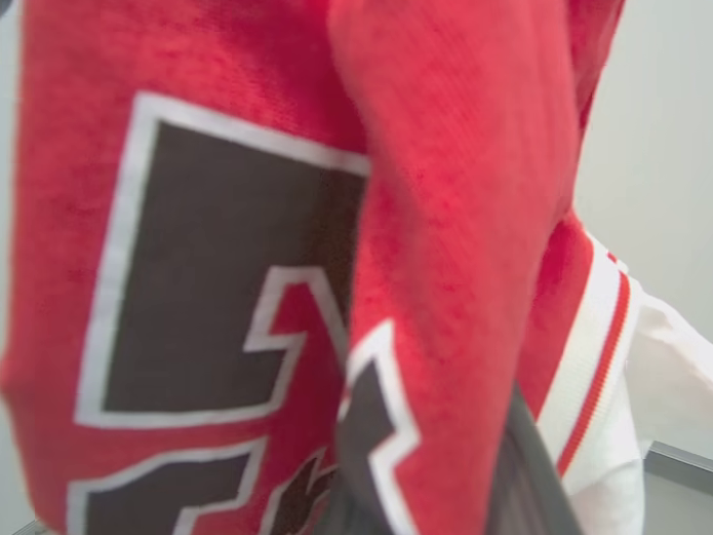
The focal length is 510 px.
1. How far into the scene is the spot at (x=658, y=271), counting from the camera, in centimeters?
Looking through the camera, the spot at (x=658, y=271) is about 53.5 cm away.
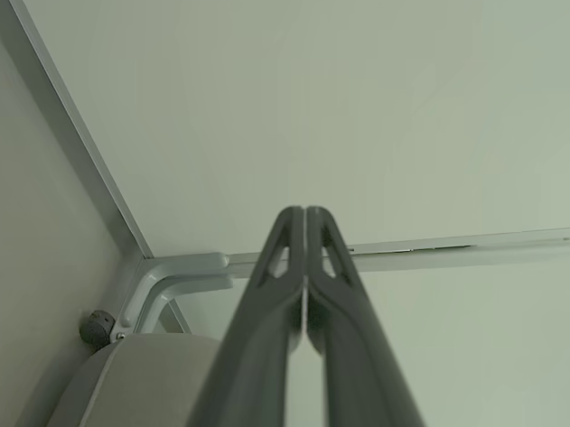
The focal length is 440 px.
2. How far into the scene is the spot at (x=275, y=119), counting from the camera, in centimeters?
Looking through the camera, the spot at (x=275, y=119) is about 68.4 cm away.
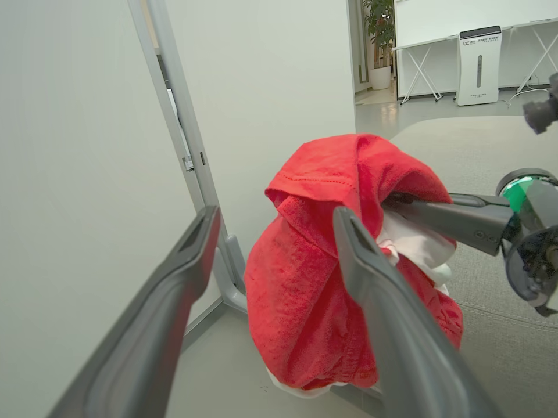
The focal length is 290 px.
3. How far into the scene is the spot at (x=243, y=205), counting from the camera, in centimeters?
Looking through the camera, the spot at (x=243, y=205) is about 84.5 cm away.
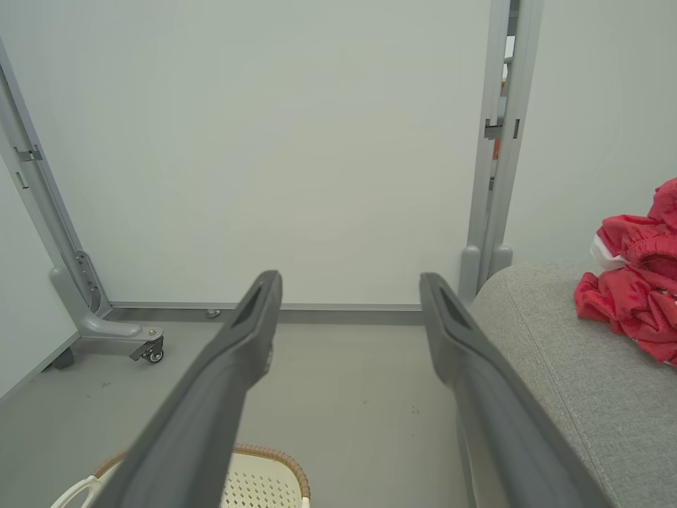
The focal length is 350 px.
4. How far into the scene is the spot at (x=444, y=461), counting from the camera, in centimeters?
Looking through the camera, the spot at (x=444, y=461) is about 55.2 cm away.
